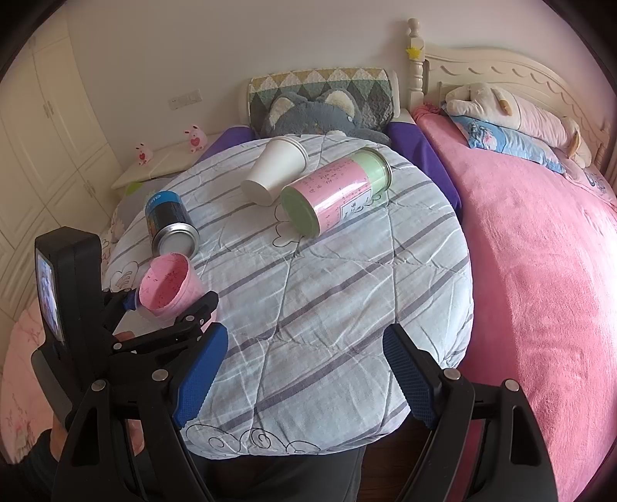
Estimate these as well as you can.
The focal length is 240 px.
- If you measured straight from the point at [154, 163] to the point at [466, 175] with a ruler, what would you get in centimeters?
- The point at [154, 163] and the point at [466, 175] are 167.1 centimetres apart.
- The point at [466, 175] or the point at [154, 163]: which one is farther away from the camera?
- Of the point at [466, 175] and the point at [154, 163], the more distant from the viewpoint is the point at [154, 163].
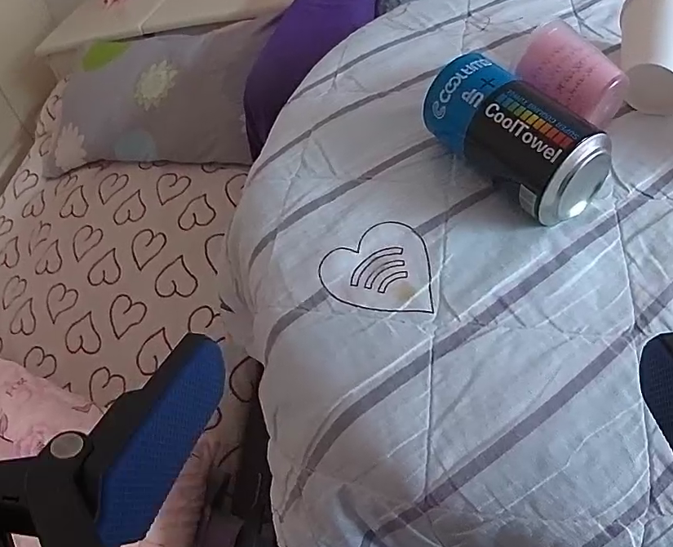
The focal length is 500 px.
- If you measured straight from the point at [188, 184] to the point at [289, 186] with a ruler, what would you get in centimeters?
- The point at [188, 184] and the point at [289, 186] are 73.9 centimetres apart.
- The point at [9, 216] or the point at [529, 64]: which one is farther away from the camera?
- Of the point at [9, 216] and the point at [529, 64], the more distant from the viewpoint is the point at [9, 216].
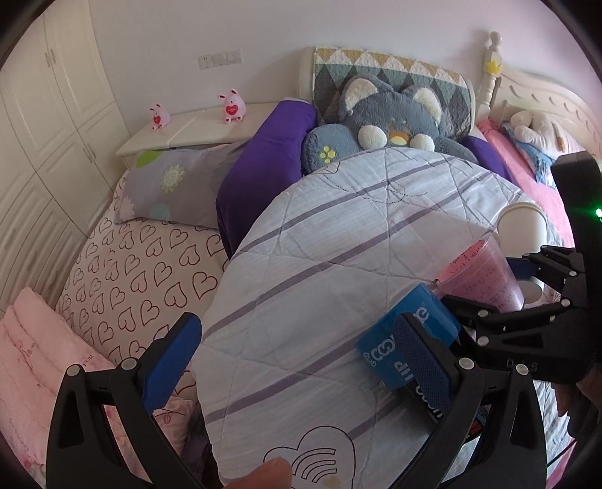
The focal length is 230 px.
- If you measured straight from the point at [231, 128] to the point at [141, 365] with a ruler, what would you get in centimeters?
- The point at [231, 128] and the point at [141, 365] are 103.7 centimetres apart.
- The point at [245, 107] or the point at [141, 365]: which one is farther away from the camera?
- Of the point at [245, 107] and the point at [141, 365], the more distant from the viewpoint is the point at [245, 107].
